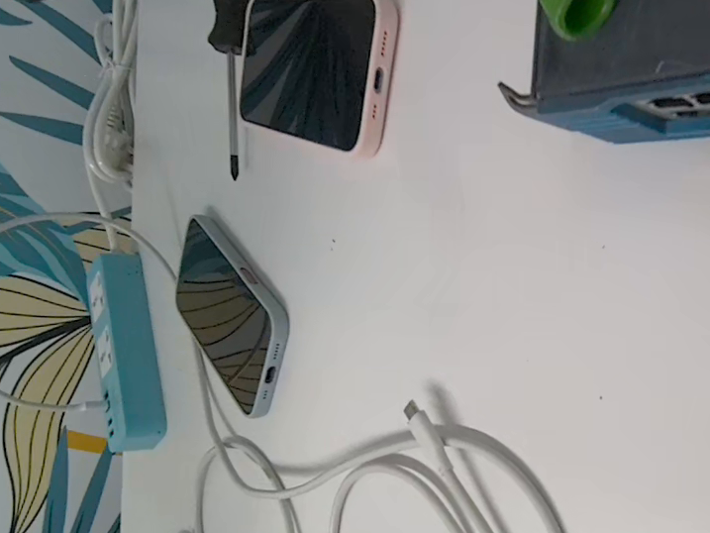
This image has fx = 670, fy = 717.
the surface at (202, 475) to the surface at (234, 212) straight line - 18.4 centimetres
viewer distance to the surface at (570, 90) - 19.6 centimetres
the surface at (234, 212) or the surface at (572, 14) farther away - The surface at (234, 212)
the surface at (179, 129) depth from viewpoint - 59.6 centimetres
closer one (the surface at (202, 475), the surface at (704, 294)) - The surface at (704, 294)
